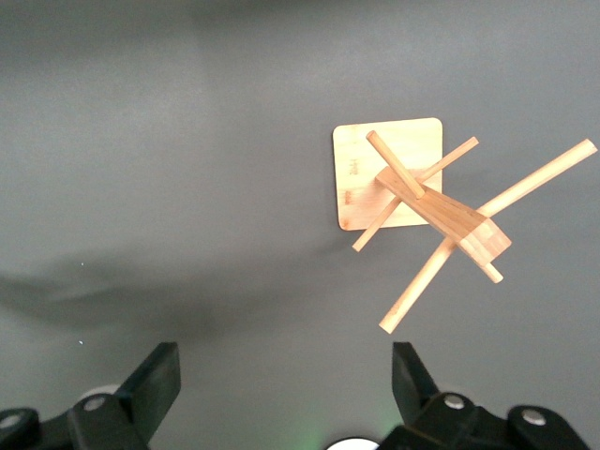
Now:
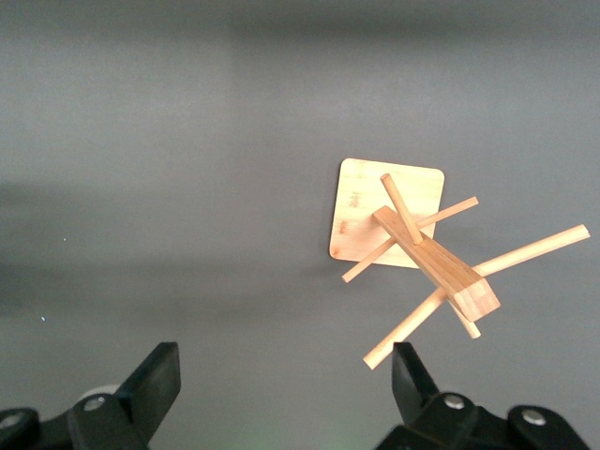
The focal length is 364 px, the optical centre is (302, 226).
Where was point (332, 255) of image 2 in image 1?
[343, 227]
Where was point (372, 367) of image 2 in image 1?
[389, 331]
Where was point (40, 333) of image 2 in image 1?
[81, 356]
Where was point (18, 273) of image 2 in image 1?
[47, 304]
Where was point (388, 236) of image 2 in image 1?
[393, 197]
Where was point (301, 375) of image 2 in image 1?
[336, 351]
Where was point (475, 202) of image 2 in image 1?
[475, 142]
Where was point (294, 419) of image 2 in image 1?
[339, 394]
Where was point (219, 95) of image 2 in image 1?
[196, 89]
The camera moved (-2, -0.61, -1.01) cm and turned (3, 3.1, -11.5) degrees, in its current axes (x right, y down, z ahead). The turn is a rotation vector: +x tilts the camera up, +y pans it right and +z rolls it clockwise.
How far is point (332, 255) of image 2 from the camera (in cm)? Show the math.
Match in image 1: (343, 227)
Lens distortion: small
Without the rotation = (343, 227) rotated by (-3, -3.1, 11.5) degrees = (320, 252)
Disparity in x = 320 - 332 = -12 px
Pixels from centre = 320 - 302 = 18 px
Depth = (focal length × move right - pixels from centre × move ahead) / disparity = (364 × (-2) - 18 × (-1.01)) / (-12) = (-728 - (-18.18)) / (-12) = -709.82 / (-12) = 59.2 cm
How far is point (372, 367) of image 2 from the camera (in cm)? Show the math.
Match in image 1: (389, 331)
Lens distortion: small
Without the rotation = (389, 331) rotated by (-3, -3.1, 11.5) degrees = (345, 364)
Disparity in x = 345 - 372 = -27 px
Pixels from centre = 345 - 302 = 43 px
Depth = (focal length × move right - pixels from centre × move ahead) / disparity = (364 × (-2) - 43 × (-1.01)) / (-27) = (-728 - (-43.43)) / (-27) = -684.57 / (-27) = 25.4 cm
